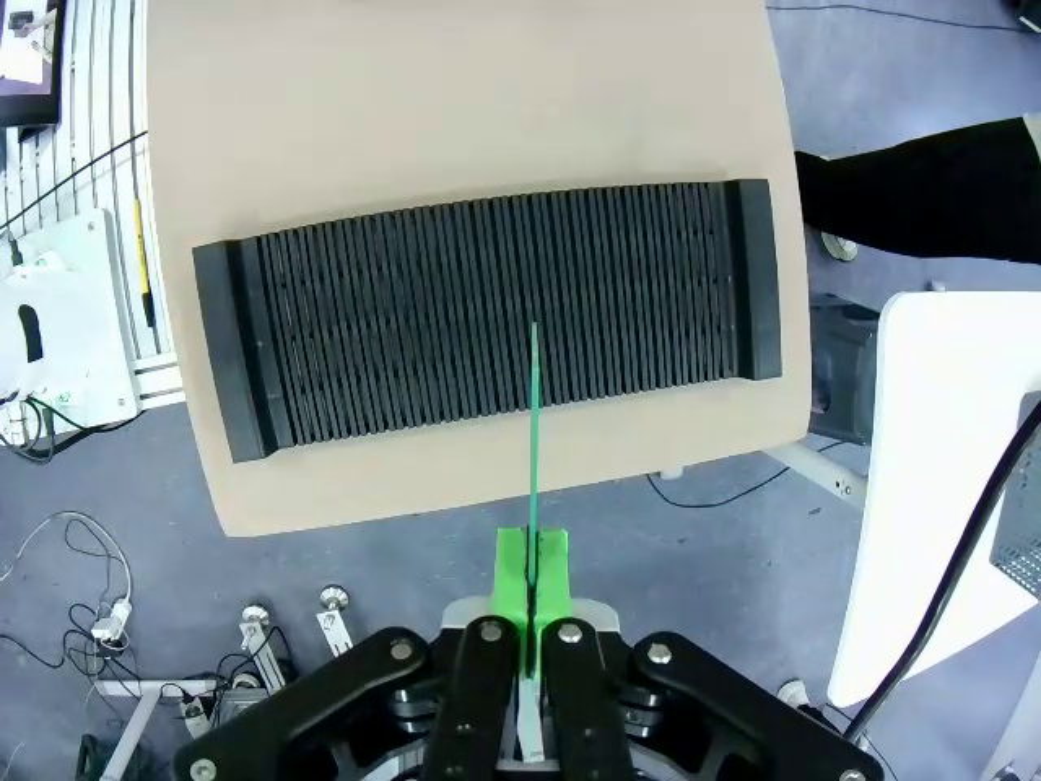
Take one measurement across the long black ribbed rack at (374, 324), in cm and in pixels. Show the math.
Actual size ≈ 17.7 cm
Edges: (477, 201), (510, 411)
Apparent size = sqrt((510 - 477)^2 + (411 - 201)^2) = 213 px
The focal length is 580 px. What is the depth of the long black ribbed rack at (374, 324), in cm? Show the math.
Depth = focal length * actual size / apparent size = 580 * 17.7 / 213 = 48.2 cm
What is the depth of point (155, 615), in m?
1.454
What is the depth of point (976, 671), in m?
1.887
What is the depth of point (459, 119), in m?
0.448
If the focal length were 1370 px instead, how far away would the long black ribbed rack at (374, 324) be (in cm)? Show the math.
Depth = focal length * actual size / apparent size = 1370 * 17.7 / 213 = 113.8 cm
